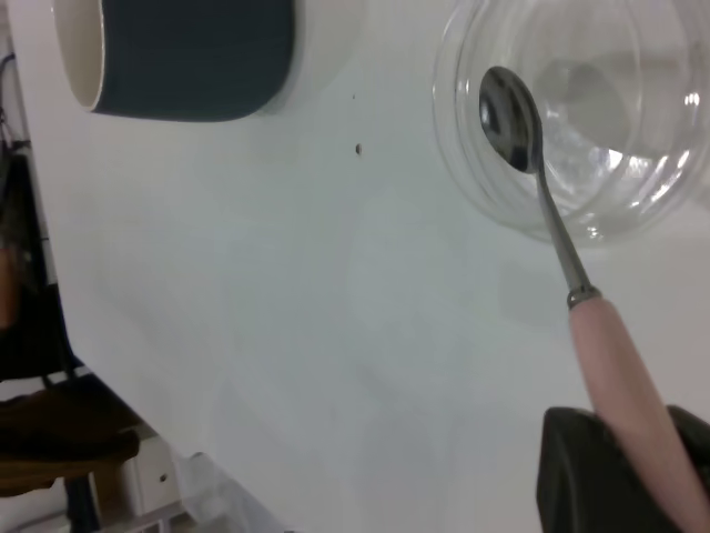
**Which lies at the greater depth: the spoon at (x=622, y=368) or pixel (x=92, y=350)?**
pixel (x=92, y=350)

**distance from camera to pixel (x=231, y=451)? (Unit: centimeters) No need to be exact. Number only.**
49

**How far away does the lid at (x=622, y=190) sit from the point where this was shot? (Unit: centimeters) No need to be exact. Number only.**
20

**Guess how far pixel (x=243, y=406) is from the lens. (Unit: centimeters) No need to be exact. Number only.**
46

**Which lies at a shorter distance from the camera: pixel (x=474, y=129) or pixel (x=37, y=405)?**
pixel (x=474, y=129)

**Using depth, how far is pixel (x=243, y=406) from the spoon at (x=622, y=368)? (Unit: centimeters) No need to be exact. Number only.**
37

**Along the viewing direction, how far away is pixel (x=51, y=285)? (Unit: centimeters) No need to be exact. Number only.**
128

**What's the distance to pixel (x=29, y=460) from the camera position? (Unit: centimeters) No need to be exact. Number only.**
182

